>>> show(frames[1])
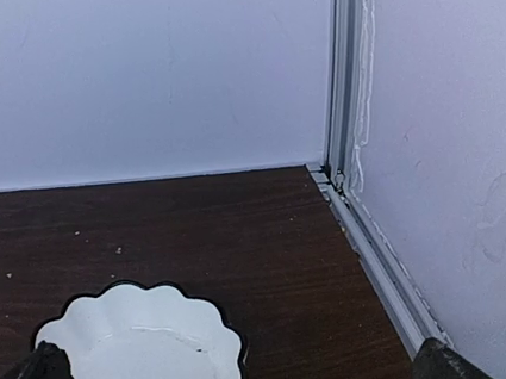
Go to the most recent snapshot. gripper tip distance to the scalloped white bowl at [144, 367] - 0.189 metres
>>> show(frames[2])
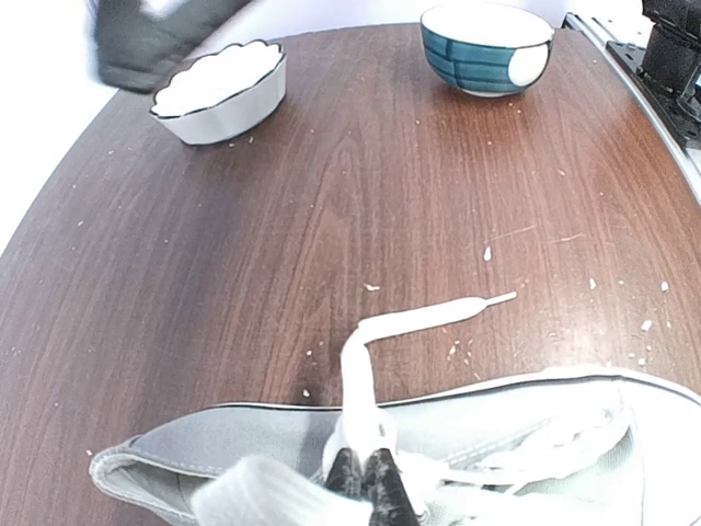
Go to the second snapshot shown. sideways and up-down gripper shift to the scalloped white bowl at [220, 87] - 0.150 metres left, then 0.126 metres up
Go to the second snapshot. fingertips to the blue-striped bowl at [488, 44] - 0.270 metres
